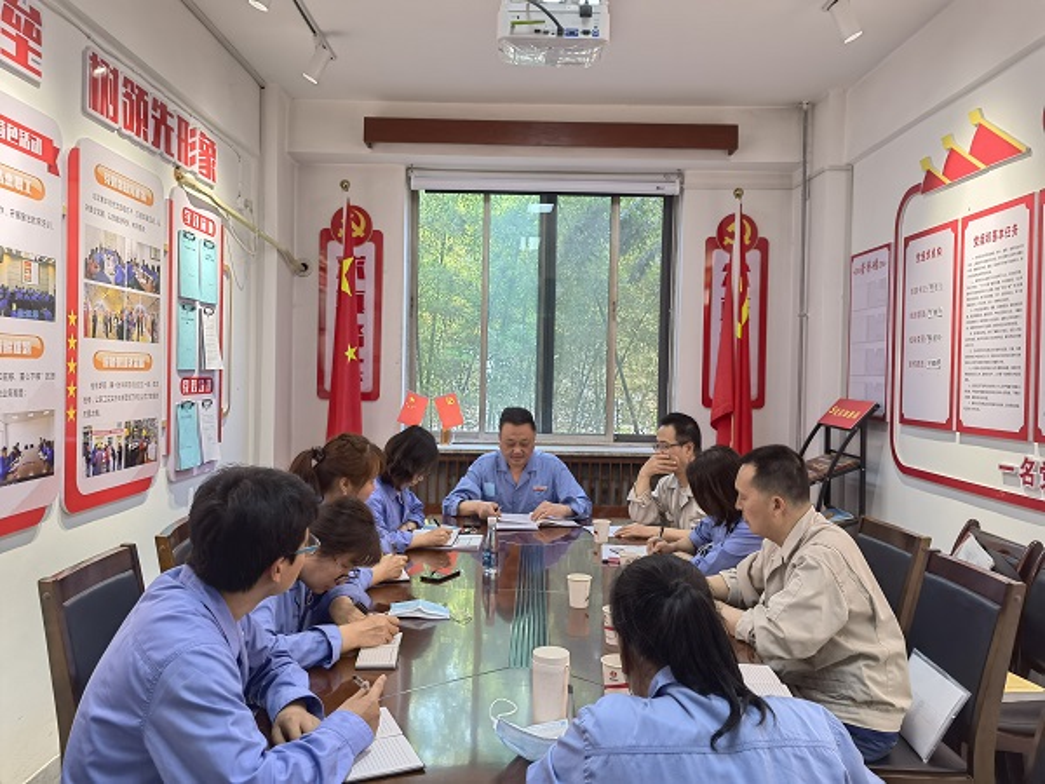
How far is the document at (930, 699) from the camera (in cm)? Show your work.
Opposite edges: (915, 649), (925, 762)
Real size ≈ 30.8 cm
Size in the image = sqrt((925 - 915)^2 + (762 - 649)^2) = 113 px
Focal length ≈ 810 px
Depth = focal length * real size / size in the image = 810 * 30.8 / 113 = 220.8 cm
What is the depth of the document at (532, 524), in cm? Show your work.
Opposite edges: (496, 522), (578, 523)
Real size ≈ 35.5 cm
Size in the image = sqrt((578 - 496)^2 + (523 - 522)^2) = 82 px
Depth = focal length * real size / size in the image = 810 * 35.5 / 82 = 350.7 cm
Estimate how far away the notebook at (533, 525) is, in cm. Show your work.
Opposite edges: (495, 524), (580, 524)
Real size ≈ 36.8 cm
Size in the image = 580 - 495 = 85 px
Depth = focal length * real size / size in the image = 810 * 36.8 / 85 = 350.7 cm
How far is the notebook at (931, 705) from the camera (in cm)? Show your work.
Opposite edges: (944, 670), (902, 737)
Real size ≈ 21.3 cm
Size in the image = sqrt((944 - 902)^2 + (737 - 670)^2) = 79 px
Depth = focal length * real size / size in the image = 810 * 21.3 / 79 = 218.4 cm
